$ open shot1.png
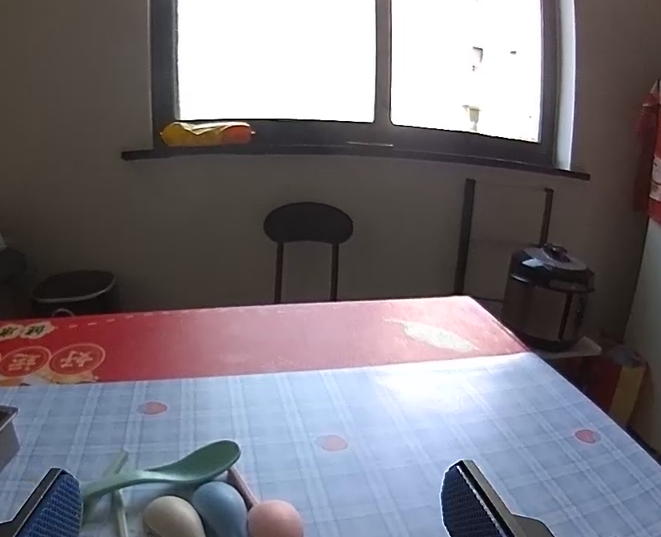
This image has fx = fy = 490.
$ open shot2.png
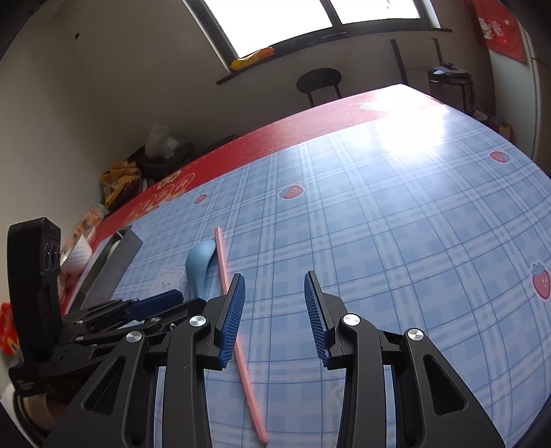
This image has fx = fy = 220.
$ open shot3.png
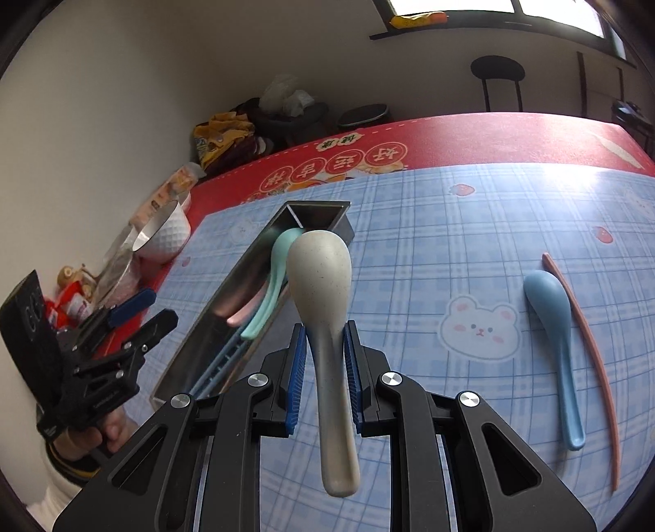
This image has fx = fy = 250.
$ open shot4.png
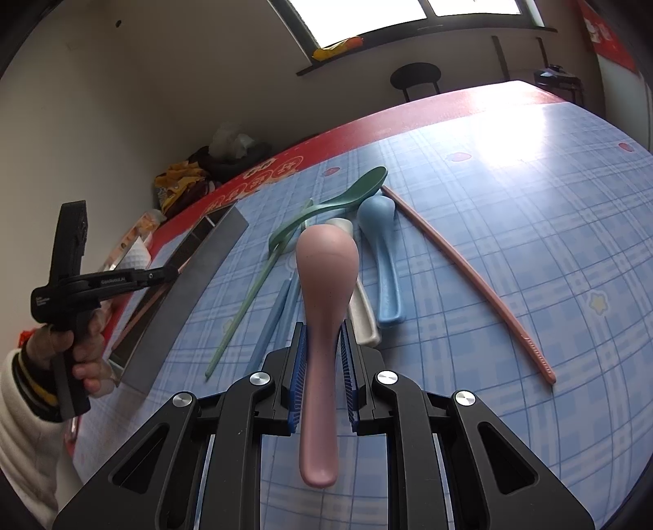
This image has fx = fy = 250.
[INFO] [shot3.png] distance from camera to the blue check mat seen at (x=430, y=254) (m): 0.2
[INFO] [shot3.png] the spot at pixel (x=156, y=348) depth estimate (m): 0.3
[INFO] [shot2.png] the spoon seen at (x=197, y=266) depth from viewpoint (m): 0.2
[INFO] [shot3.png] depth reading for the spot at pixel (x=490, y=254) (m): 0.2
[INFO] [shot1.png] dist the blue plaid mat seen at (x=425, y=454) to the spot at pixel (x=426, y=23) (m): 1.5
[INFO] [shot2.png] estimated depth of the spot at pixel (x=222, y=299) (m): 0.1
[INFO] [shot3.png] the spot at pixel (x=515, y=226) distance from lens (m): 0.2
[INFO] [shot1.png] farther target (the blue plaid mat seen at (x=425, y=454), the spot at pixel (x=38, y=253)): spot at pixel (x=38, y=253)
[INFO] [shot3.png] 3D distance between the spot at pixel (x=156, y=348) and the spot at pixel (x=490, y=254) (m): 0.4
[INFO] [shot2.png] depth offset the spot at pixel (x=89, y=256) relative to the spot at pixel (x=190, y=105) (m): -0.6
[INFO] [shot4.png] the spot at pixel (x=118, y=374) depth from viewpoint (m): 0.2
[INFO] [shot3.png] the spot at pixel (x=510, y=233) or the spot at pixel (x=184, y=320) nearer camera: spot at pixel (x=510, y=233)
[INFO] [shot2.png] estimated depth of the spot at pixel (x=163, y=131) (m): 1.0
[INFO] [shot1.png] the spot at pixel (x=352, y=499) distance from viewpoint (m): 0.4
